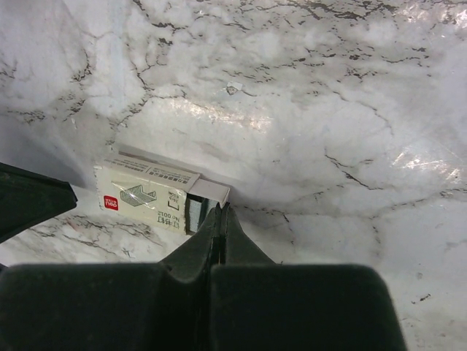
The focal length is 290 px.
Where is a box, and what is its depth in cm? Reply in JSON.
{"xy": [166, 197], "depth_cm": 14.5}
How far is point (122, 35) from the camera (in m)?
0.134
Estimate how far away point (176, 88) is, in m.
0.136
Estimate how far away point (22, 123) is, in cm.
18.1
